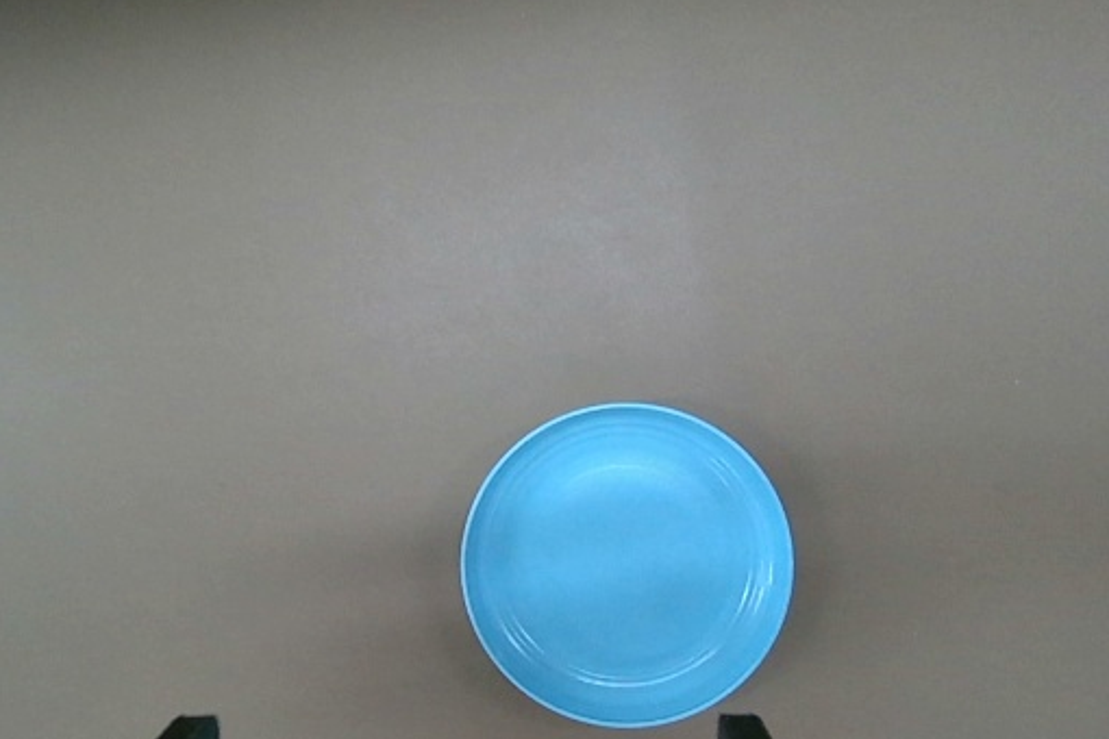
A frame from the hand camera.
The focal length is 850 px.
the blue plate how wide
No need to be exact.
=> Approximately 0.20 m.
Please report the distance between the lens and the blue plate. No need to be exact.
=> The camera is 0.52 m from the blue plate.
